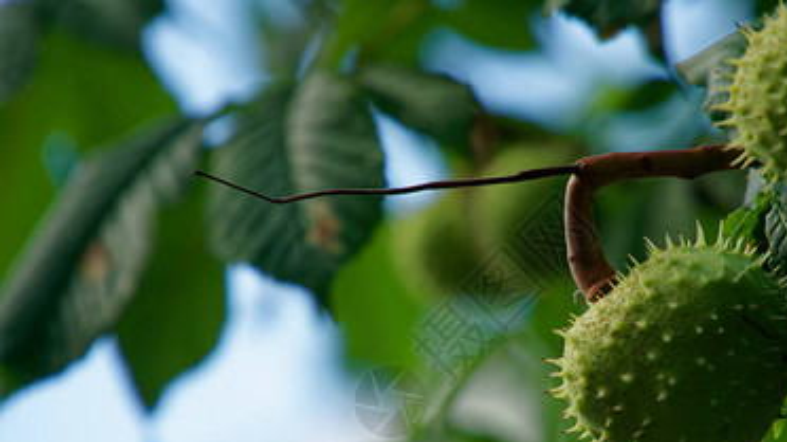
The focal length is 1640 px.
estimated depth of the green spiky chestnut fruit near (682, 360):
331 mm
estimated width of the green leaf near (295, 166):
54 mm
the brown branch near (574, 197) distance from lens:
346 mm
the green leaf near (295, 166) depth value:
428 mm
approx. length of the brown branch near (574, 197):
114 mm
